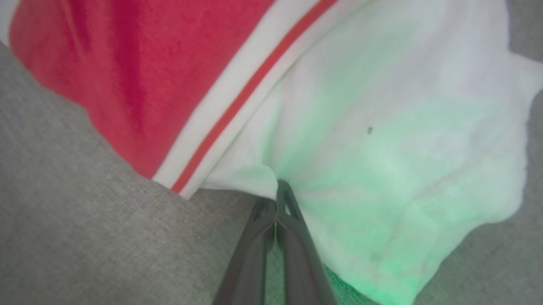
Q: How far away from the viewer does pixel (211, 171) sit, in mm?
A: 80 mm from the camera.
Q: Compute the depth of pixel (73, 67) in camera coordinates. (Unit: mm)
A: The camera is 73 mm from pixel (73, 67).
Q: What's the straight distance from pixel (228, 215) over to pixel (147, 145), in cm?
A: That's roughly 4.1 cm.
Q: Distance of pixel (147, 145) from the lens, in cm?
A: 7.6 cm, roughly.
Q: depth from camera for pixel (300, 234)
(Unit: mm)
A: The depth is 66 mm.
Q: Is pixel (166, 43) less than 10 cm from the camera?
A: Yes
